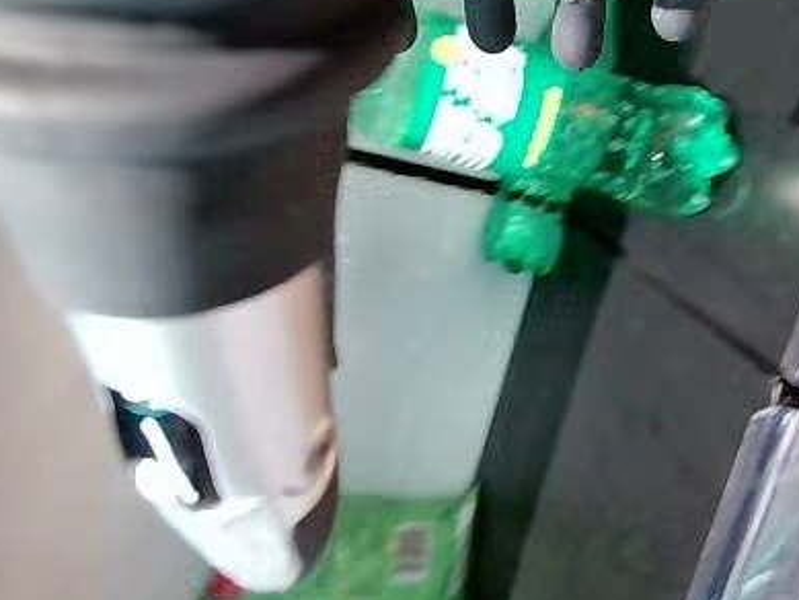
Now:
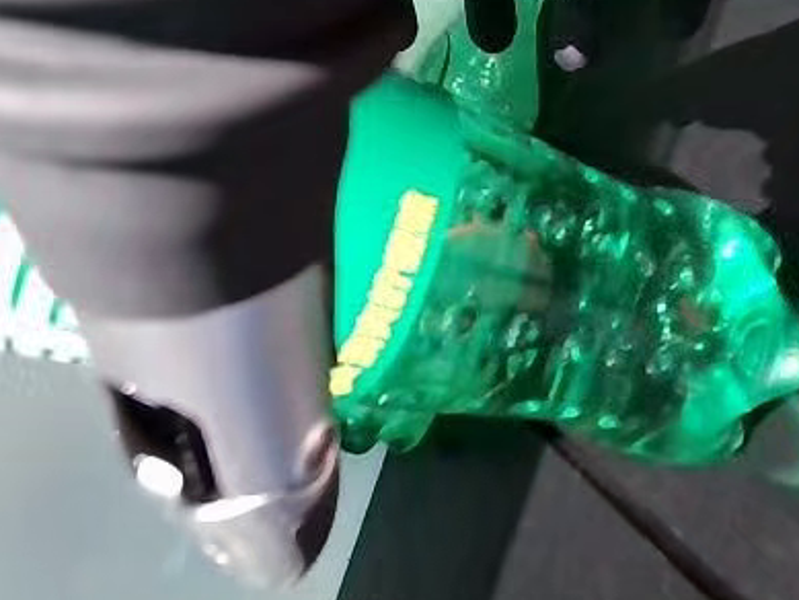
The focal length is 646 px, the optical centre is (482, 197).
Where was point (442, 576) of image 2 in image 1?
[560, 345]
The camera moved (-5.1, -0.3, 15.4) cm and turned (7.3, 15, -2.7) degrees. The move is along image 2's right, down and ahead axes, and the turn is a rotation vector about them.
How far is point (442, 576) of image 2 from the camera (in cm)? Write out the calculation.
Same point in image 1: (560, 345)
Lens distortion: small
Without the rotation = (560, 345) rotated by (-7.3, -15, 2.7) degrees = (380, 436)
Parallax in y = 436 - 576 = -140 px
Pixels from centre = 436 - 197 = 239 px
Depth = (focal length * move down - pixels from centre * move ahead) / parallax = (646 * (-0.3) - 239 * 15.4) / (-140) = (-193.8 - 3680.6) / (-140) = -3874.4 / (-140) = 27.7 cm
